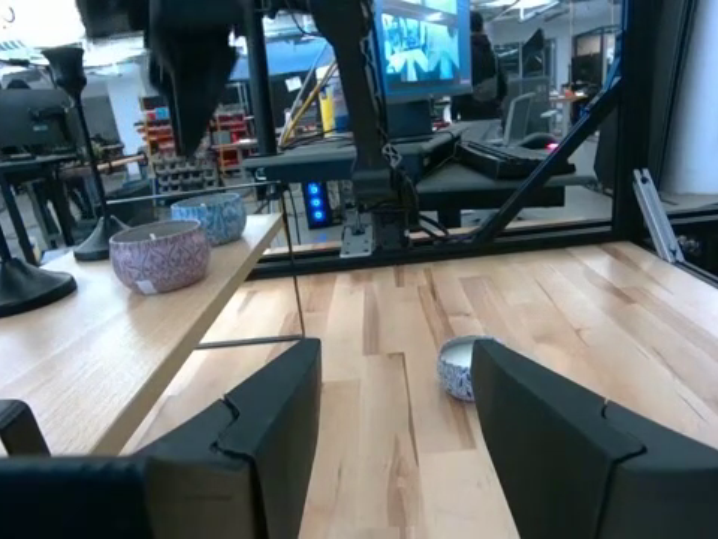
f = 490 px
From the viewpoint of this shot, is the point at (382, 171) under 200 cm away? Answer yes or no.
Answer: Yes
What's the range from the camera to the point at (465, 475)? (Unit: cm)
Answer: 33.7
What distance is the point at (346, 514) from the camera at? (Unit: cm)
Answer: 31.6
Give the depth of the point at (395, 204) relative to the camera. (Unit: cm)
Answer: 78.4
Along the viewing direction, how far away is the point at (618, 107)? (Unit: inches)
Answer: 27.5
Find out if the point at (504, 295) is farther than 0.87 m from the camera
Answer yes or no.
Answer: No
